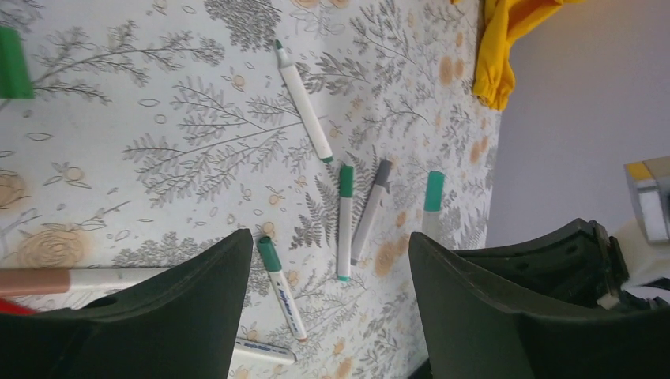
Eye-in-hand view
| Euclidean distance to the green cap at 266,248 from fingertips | 14cm. |
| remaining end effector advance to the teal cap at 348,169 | 15cm. |
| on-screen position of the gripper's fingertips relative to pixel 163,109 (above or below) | Below. |
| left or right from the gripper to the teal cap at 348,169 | Right. |
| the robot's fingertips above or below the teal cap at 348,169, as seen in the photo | Below. |
